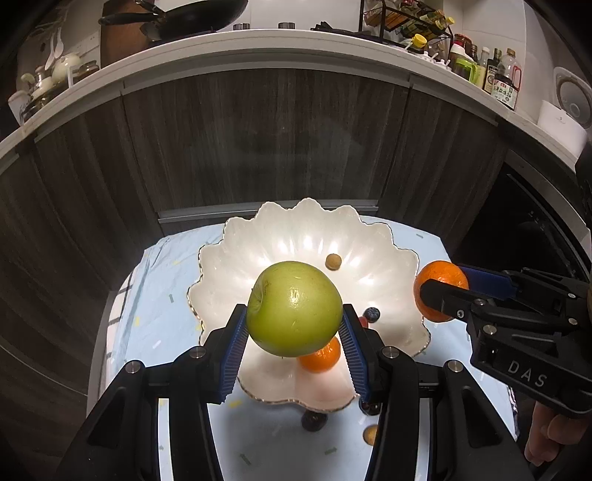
In this picture, how far from the camera is the spot at pixel (210,175)?
0.459m
How distant is the spot at pixel (278,66) from the spot at pixel (210,175)?
0.273m
whats closer to the camera the spot at pixel (326,146) or the spot at pixel (278,66)
The spot at pixel (278,66)
which one closer to camera, the spot at pixel (420,296) or the spot at pixel (162,383)?
The spot at pixel (162,383)
If you measured straight from the spot at pixel (424,185) to the spot at pixel (420,296) with a ruler, what would you get?
0.537m
Estimate how far the spot at pixel (130,242) lies from the spot at pixel (326,146) in the physical scene.
0.596m
